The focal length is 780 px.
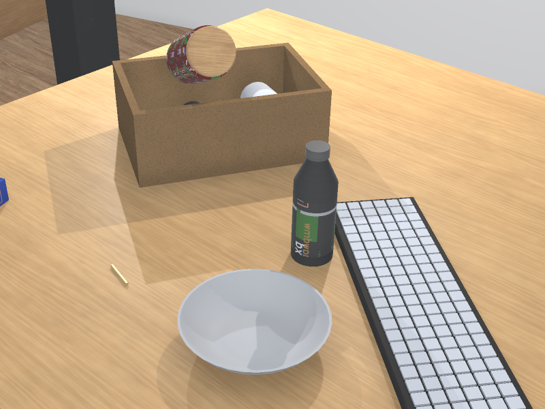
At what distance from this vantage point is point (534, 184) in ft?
3.906

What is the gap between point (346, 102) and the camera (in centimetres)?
141.7

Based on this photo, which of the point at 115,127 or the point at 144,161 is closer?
the point at 144,161

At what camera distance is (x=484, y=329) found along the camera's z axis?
0.894 m

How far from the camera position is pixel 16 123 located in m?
1.326

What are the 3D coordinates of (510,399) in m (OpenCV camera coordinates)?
(0.245, 0.200, 0.802)

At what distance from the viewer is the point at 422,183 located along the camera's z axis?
3.897 feet

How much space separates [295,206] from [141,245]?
0.721ft

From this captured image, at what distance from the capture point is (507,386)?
2.677ft

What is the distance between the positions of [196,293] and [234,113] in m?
0.335

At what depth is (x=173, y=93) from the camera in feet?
4.279

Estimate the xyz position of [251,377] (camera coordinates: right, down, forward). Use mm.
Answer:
(-22, 187, 843)

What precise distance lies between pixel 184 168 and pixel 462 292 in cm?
45.3

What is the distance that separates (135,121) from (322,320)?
0.414m

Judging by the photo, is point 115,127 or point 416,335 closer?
point 416,335

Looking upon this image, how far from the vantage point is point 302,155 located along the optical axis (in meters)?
1.222

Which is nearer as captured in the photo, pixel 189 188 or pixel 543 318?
pixel 543 318

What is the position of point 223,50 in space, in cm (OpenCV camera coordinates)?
(-7.1, -22.5, 114.2)

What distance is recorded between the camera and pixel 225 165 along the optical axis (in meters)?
1.188

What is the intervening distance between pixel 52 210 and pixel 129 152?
0.173 metres

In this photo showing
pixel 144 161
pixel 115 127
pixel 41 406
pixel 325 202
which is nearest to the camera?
pixel 41 406

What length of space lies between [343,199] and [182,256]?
0.869 ft

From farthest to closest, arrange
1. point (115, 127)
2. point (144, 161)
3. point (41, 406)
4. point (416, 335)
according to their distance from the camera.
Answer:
1. point (115, 127)
2. point (144, 161)
3. point (416, 335)
4. point (41, 406)
